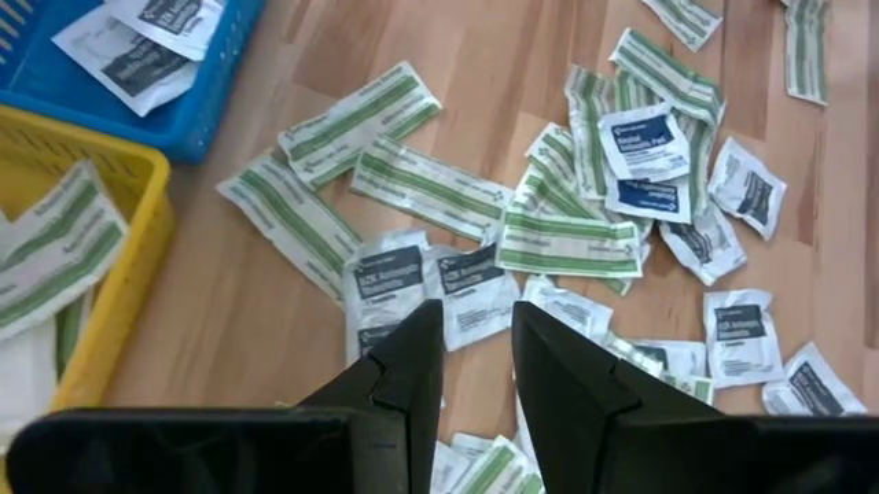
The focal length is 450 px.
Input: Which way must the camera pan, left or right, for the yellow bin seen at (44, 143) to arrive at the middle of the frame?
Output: left
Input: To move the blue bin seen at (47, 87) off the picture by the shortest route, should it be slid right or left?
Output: left
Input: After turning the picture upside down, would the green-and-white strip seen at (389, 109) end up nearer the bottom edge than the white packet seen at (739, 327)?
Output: yes
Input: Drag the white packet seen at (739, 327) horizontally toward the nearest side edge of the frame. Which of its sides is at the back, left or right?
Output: left
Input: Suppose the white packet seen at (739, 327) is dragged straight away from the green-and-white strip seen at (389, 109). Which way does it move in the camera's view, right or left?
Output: right
